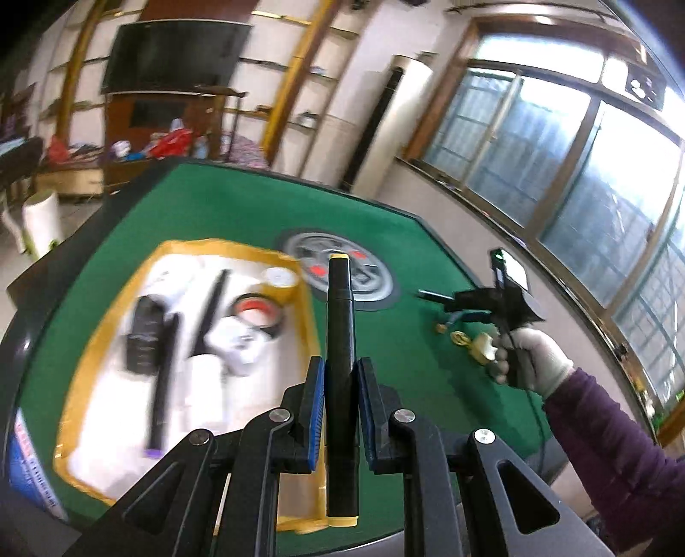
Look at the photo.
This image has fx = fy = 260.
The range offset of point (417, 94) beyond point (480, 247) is 0.21 meters.
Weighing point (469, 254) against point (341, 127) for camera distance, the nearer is point (469, 254).
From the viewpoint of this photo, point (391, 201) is 2.13 meters away.
